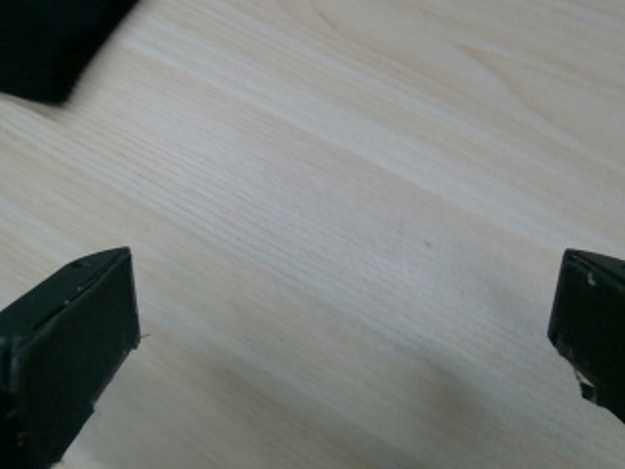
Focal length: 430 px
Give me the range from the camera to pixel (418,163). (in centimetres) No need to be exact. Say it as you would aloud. fifteen centimetres
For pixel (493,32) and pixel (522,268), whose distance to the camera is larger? pixel (493,32)
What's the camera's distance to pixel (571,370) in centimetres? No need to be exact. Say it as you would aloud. twelve centimetres
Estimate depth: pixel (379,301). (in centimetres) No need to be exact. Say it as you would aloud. thirteen centimetres
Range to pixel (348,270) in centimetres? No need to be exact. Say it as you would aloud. thirteen centimetres
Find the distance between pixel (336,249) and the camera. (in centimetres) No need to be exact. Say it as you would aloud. thirteen centimetres
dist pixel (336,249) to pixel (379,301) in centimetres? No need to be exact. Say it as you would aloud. two centimetres
